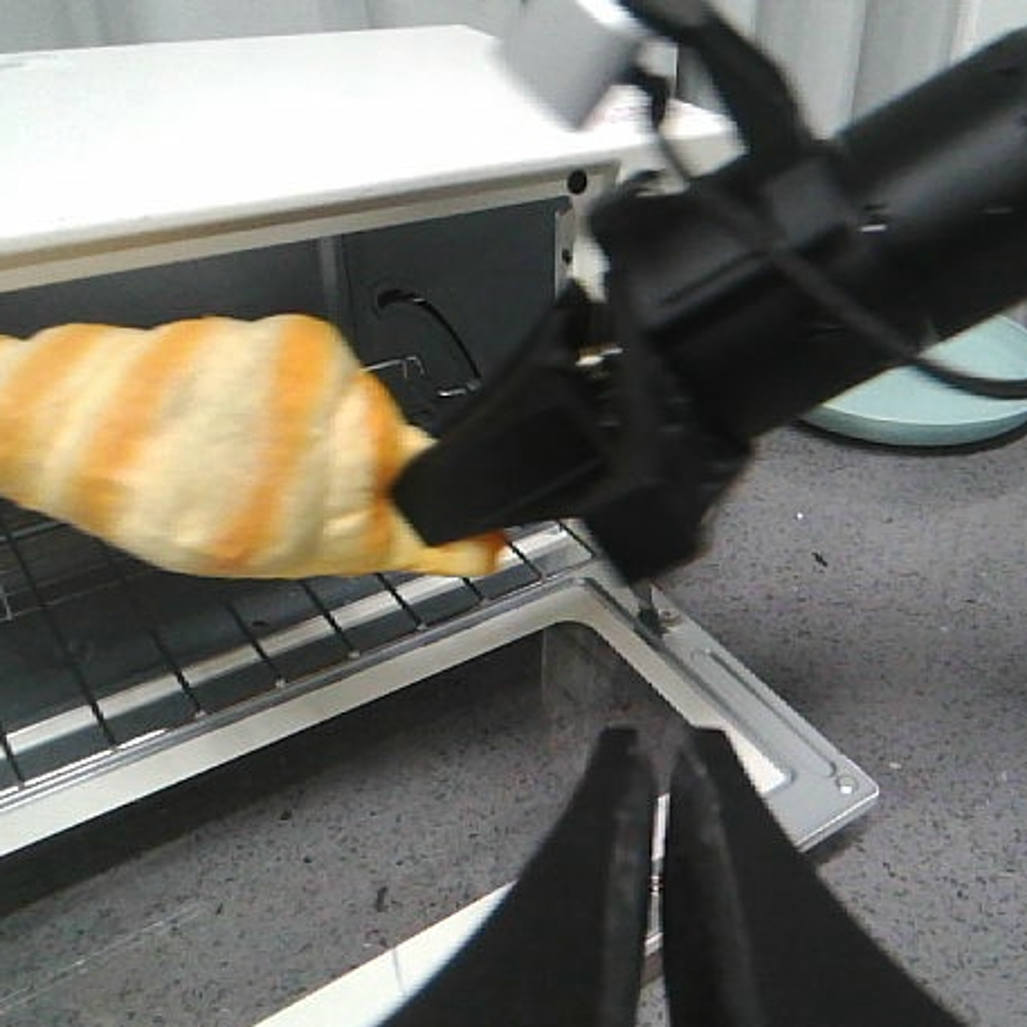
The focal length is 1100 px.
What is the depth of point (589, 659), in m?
0.42
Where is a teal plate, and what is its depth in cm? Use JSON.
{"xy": [902, 405], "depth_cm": 64.5}
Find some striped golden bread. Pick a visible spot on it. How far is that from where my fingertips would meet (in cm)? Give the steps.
Where the fingertips would meet: pixel (662, 810), depth ~ 11.6 cm
Striped golden bread: pixel (223, 448), depth ~ 26.5 cm
Forward = object depth - fingertip depth = 26.5 - 11.6 = 14.9 cm
Right of the fingertips ~ -10.5 cm
Down from the fingertips ~ -4.4 cm
Distance = sqrt(forward**2 + right**2 + down**2) = sqrt(14.9**2 + (-10.5)**2 + (-4.4)**2) = 18.8 cm
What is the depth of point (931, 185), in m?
0.23
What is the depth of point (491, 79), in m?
0.43
